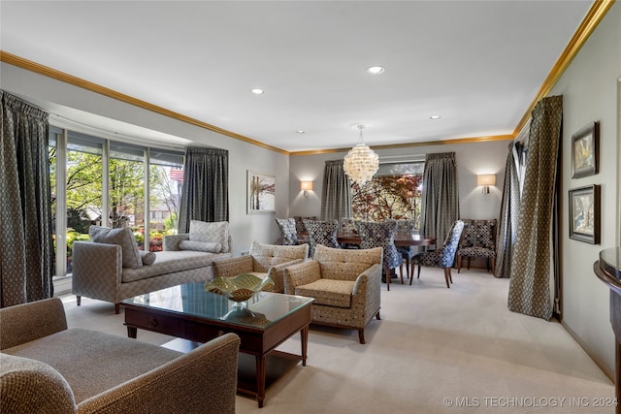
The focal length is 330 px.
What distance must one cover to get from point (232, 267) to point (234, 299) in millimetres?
1396

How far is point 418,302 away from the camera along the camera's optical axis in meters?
4.04

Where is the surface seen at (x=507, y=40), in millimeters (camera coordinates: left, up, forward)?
(-1658, 1401, 2785)

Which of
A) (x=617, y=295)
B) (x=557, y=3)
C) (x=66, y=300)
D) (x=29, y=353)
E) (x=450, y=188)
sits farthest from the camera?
(x=450, y=188)

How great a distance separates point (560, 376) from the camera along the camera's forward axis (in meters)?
2.28

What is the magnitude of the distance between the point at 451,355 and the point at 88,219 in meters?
5.05

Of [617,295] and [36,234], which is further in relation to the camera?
[36,234]

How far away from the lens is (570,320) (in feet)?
10.1

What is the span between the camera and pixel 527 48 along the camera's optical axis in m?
2.94

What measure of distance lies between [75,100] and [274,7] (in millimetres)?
2685

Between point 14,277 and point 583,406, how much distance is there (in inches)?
184

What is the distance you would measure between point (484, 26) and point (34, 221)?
4.60 metres

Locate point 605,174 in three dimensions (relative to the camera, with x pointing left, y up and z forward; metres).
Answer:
(-2.07, 0.23, 2.32)

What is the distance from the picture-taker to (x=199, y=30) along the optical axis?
266 cm

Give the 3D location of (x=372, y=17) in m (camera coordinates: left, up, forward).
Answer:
(-0.46, 1.41, 2.46)

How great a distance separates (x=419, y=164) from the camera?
7125 millimetres

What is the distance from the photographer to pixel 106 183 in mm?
5090

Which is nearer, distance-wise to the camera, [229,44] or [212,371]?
[212,371]

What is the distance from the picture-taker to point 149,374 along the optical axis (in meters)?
1.09

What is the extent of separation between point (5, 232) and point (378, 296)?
144 inches

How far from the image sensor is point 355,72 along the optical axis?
3.42m

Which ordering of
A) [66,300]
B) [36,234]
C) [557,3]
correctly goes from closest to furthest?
[557,3]
[36,234]
[66,300]

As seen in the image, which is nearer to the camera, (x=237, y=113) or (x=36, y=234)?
(x=36, y=234)
